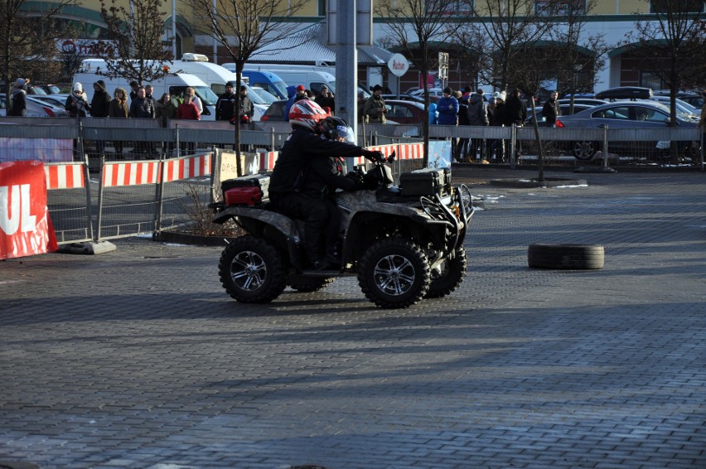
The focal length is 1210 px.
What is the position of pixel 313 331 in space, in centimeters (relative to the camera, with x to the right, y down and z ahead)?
(-33, 82, 1016)

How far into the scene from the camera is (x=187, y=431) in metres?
6.83

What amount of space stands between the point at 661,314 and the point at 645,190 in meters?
14.7

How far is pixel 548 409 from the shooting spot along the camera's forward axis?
7.29 meters

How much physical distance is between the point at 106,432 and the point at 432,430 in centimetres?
184

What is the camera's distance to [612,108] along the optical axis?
113 feet

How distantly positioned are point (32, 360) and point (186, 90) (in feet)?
80.5

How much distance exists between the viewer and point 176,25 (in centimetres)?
6138

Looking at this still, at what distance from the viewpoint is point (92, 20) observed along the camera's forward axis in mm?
61406

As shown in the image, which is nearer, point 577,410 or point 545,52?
point 577,410

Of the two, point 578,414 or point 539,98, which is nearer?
point 578,414

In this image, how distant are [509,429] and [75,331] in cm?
459

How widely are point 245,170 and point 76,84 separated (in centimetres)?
1645

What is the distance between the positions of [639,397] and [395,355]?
2045mm

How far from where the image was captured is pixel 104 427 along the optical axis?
6.91 m

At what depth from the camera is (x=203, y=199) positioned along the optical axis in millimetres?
17781

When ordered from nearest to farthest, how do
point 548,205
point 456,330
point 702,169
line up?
point 456,330, point 548,205, point 702,169

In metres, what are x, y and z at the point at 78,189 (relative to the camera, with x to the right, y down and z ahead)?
(-3.64, -0.60, 16.03)

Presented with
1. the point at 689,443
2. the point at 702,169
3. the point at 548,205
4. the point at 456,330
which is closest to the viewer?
the point at 689,443

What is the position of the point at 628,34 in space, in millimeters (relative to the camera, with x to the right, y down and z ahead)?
(12205, -8865, 53531)

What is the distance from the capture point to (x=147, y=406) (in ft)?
24.4

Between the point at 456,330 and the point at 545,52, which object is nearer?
the point at 456,330

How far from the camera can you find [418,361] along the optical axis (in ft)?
28.8
